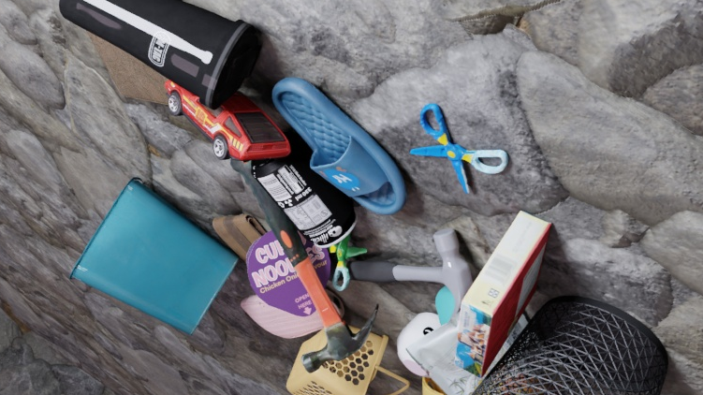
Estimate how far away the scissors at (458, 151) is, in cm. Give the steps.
Edge pixels: (419, 113), (503, 170)
Physical size across the line of sight ~ 11.1 cm
Apparent size = sqrt((503 - 419)**2 + (170 - 113)**2) = 102 px
Focal length ~ 860 px
Depth = focal length * physical size / apparent size = 860 * 11.1 / 102 = 93.6 cm
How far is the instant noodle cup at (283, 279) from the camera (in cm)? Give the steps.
Edge pixels: (248, 251), (328, 282)
Physical size across the line of sight ~ 12.9 cm
Apparent size = sqrt((328 - 248)**2 + (282 - 251)**2) = 86 px
Depth = focal length * physical size / apparent size = 860 * 12.9 / 86 = 129.0 cm
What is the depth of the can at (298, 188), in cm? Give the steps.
Edge pixels: (272, 159), (339, 241)
Physical size across the line of sight ~ 13.8 cm
Apparent size = sqrt((339 - 272)**2 + (241 - 159)**2) = 106 px
Depth = focal length * physical size / apparent size = 860 * 13.8 / 106 = 112.0 cm
